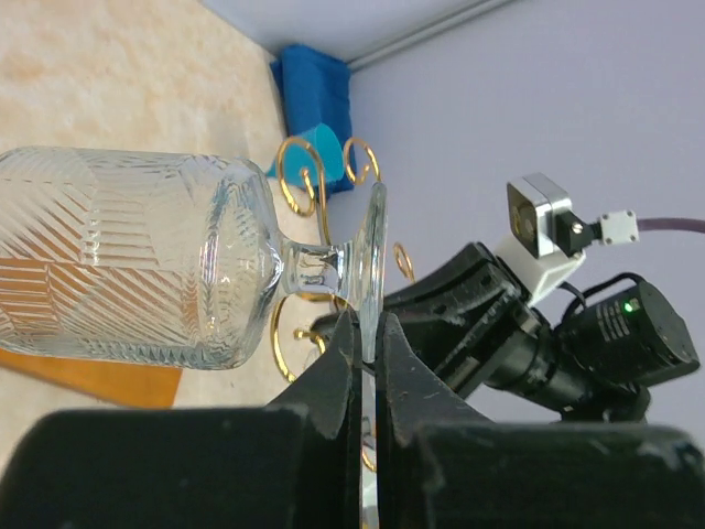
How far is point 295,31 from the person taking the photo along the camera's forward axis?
92.7 centimetres

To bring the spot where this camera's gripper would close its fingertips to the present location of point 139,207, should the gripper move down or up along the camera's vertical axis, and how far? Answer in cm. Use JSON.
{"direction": "up", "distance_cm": 3.4}

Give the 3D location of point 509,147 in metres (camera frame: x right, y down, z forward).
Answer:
(0.293, -0.218, 0.873)

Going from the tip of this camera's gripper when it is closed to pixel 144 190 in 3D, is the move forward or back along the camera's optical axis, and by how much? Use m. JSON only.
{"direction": "back", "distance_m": 0.019}

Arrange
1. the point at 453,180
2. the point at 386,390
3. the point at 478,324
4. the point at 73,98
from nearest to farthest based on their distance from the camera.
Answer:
the point at 386,390 < the point at 478,324 < the point at 73,98 < the point at 453,180

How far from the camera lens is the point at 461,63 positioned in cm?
93.4

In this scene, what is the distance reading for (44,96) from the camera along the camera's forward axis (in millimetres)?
526

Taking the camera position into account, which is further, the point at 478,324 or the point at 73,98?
the point at 73,98

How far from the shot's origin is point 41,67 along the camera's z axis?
529 millimetres

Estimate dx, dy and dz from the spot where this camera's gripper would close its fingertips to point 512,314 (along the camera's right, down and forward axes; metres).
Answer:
(0.090, 0.011, 0.132)

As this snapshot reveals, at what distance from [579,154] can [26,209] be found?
2.787 ft

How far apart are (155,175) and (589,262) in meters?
0.781

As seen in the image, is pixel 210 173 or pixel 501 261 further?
pixel 501 261

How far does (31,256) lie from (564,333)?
1.009 ft

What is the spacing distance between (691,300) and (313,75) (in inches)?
30.15

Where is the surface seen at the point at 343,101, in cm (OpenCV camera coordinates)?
(-1.9, -35.2, 103.3)

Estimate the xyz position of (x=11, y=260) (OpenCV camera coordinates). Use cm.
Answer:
(-8.6, -0.1, 12.3)

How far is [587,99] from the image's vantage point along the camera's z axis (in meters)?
0.805

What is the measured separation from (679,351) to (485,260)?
0.133 meters

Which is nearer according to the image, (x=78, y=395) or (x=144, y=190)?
(x=144, y=190)

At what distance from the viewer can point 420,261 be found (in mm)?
948

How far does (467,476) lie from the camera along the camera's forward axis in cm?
3.1

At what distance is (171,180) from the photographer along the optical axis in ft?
0.436

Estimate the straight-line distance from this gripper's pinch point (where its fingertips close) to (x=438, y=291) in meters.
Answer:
0.165

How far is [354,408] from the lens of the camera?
8.1 centimetres

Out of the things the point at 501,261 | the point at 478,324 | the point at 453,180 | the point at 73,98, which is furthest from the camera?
the point at 453,180

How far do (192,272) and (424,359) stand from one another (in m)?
0.209
